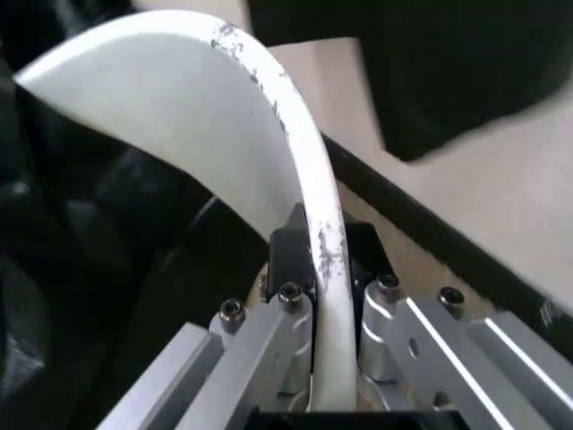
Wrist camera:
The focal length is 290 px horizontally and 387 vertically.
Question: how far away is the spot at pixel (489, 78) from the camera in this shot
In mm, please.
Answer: It's about 135 millimetres away.

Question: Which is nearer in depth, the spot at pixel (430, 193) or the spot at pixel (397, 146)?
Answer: The spot at pixel (397, 146) is closer.

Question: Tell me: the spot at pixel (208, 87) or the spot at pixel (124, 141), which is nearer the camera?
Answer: Looks like the spot at pixel (208, 87).

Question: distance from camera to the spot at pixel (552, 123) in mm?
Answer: Roughly 177 millimetres.

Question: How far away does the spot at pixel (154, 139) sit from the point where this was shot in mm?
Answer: Roughly 199 millimetres.

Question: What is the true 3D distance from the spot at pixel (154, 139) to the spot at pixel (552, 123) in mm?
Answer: ~254 millimetres

